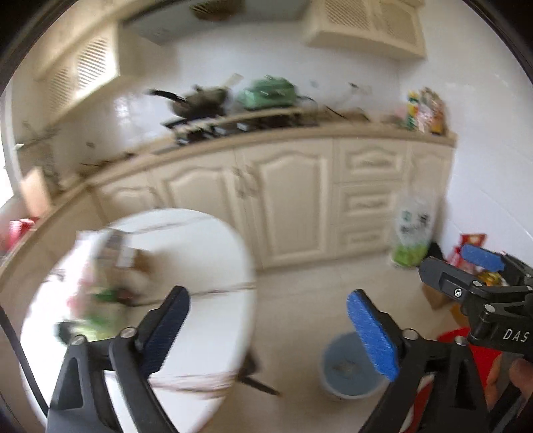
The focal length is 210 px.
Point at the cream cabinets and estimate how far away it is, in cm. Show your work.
Pixel: (293, 199)
Endpoints: (245, 208), (331, 196)
Apparent size = √((331 - 245)² + (208 - 196)²) = 87 px
Real size ≈ 40.2 cm
Depth = focal length × real size / apparent size = 210 × 40.2 / 87 = 97.0 cm
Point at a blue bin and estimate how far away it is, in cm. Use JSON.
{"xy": [346, 370], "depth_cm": 65.7}
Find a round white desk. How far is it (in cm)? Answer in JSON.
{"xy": [213, 240], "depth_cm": 35.7}
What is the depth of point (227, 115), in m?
0.834
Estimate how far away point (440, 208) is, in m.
1.019
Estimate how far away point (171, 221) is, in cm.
43.6
